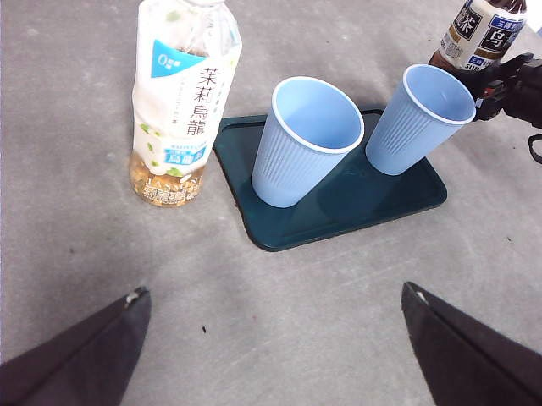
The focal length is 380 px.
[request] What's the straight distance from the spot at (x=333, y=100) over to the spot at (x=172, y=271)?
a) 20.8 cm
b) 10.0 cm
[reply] a
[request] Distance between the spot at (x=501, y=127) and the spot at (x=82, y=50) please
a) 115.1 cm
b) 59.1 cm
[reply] b
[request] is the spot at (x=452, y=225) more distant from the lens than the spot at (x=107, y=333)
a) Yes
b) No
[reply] a
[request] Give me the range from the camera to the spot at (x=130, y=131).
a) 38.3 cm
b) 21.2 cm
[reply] a
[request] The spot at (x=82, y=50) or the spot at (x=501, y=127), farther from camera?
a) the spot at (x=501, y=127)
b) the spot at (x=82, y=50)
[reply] a
